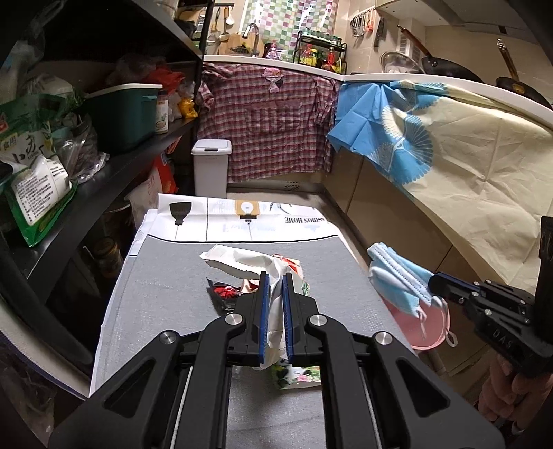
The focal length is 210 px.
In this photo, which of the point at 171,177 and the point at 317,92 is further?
the point at 317,92

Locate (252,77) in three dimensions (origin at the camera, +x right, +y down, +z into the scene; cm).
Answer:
(-12.9, -79.1, 93.9)

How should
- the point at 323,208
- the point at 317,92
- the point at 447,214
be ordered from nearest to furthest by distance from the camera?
1. the point at 447,214
2. the point at 317,92
3. the point at 323,208

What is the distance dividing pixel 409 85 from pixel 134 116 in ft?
2.774

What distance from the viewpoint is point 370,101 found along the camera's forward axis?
75.8cm

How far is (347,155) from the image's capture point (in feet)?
3.479

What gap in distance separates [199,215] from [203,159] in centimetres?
57.3

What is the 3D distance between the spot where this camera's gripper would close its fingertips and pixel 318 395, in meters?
0.205

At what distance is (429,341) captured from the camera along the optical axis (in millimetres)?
358

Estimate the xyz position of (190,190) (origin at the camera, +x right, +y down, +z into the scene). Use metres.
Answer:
(-0.467, -0.187, 1.081)

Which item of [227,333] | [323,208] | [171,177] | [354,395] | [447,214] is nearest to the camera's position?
[354,395]

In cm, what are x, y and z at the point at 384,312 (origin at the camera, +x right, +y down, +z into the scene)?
(19.0, 15.5, 32.0)

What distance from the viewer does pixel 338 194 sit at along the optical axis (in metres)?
1.177

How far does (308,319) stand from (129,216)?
0.606m

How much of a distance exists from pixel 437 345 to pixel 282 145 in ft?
3.905

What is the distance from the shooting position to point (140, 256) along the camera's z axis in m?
0.331

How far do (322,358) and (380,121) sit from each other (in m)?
0.864

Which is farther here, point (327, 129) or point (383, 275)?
point (327, 129)

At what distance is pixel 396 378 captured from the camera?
4.2 cm

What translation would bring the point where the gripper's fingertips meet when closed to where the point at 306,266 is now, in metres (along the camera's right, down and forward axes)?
(0.057, 0.047, 0.277)

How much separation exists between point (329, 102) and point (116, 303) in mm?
1270

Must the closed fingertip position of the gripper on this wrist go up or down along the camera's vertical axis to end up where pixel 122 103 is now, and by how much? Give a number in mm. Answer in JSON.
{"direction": "up", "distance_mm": 307}

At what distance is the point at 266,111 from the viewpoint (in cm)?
106.4

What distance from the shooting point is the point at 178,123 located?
0.787m

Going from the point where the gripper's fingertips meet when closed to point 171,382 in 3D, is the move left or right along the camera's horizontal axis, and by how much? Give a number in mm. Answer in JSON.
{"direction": "left", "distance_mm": 32}

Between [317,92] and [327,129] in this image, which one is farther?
[327,129]

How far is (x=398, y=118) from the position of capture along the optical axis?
61.3 cm
